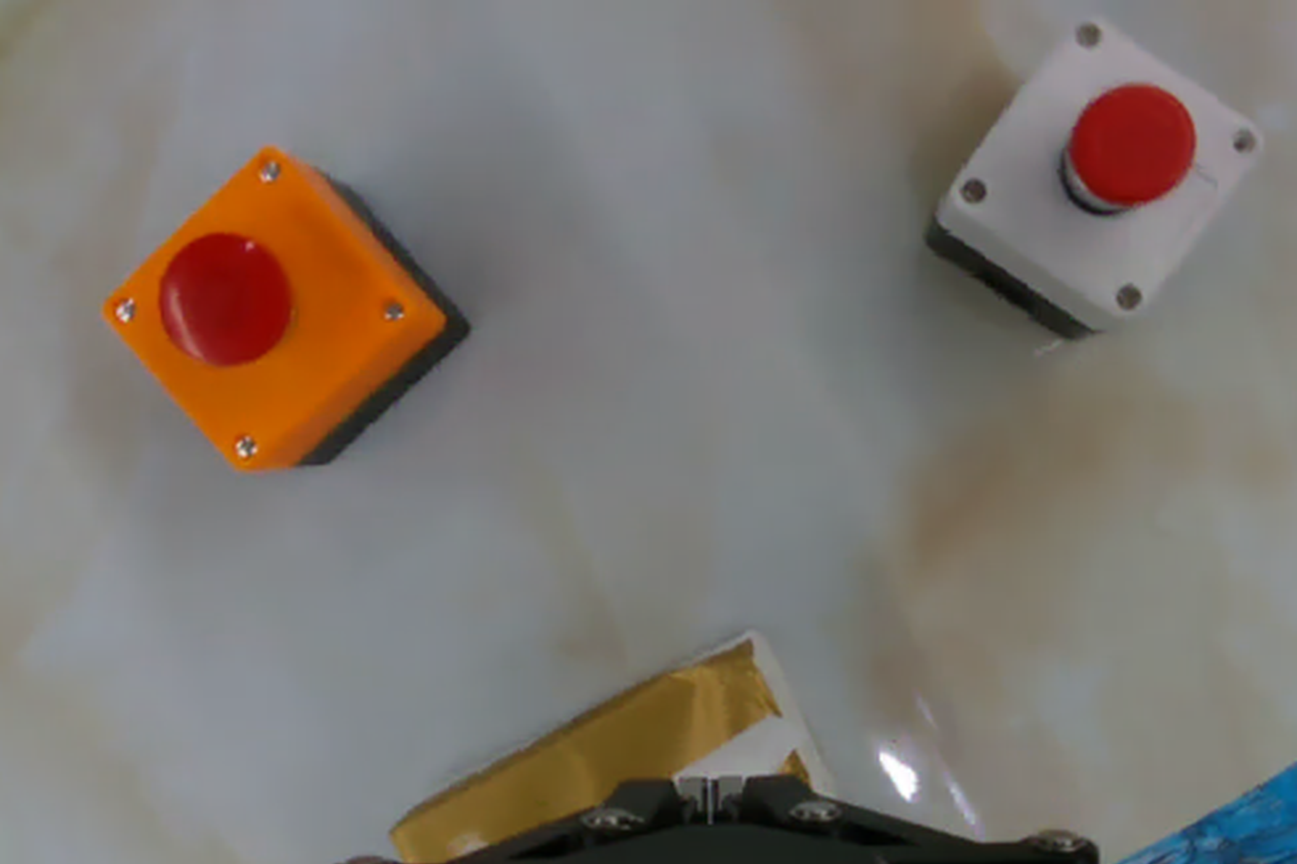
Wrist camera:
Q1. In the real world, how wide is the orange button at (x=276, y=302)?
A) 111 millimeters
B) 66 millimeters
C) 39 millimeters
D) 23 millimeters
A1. C

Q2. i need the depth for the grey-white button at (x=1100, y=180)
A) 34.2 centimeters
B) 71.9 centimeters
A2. A

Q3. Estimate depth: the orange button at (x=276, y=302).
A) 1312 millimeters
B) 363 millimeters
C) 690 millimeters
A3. B

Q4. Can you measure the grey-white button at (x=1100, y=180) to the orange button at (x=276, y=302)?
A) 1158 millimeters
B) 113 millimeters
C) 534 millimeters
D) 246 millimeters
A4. D

